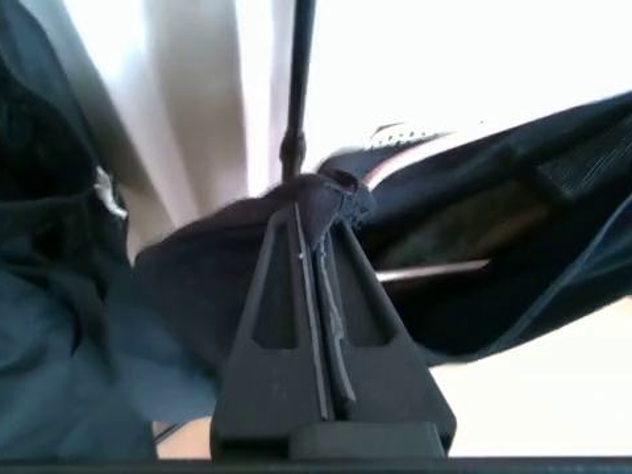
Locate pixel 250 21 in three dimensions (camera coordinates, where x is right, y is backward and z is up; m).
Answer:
(-0.089, -0.570, 0.292)

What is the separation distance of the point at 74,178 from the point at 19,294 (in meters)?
0.112

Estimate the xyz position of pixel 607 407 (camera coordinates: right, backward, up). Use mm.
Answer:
(811, -1271, -479)

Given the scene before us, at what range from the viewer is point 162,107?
0.634 meters

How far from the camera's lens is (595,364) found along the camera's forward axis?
52.43 inches

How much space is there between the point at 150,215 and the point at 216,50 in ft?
1.096

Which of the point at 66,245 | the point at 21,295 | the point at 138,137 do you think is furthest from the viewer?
the point at 138,137

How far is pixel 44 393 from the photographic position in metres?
0.275

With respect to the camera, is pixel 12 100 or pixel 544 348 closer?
pixel 12 100

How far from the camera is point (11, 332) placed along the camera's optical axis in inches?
10.36

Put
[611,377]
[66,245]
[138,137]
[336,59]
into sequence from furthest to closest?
[611,377] > [336,59] > [138,137] > [66,245]

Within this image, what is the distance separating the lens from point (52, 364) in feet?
0.922

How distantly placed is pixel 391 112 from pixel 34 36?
865mm

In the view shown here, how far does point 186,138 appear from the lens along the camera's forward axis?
723 mm

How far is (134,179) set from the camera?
0.649 m

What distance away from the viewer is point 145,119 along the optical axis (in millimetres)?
589

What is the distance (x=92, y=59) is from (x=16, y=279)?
0.280 metres

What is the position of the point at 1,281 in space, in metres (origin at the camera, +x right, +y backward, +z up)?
(-0.210, -0.264, -0.030)

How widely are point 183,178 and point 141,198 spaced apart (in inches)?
5.17

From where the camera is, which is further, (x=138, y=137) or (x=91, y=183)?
(x=138, y=137)

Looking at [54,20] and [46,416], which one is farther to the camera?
[54,20]

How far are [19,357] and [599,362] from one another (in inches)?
59.55

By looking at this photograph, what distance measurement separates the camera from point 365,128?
1.098m
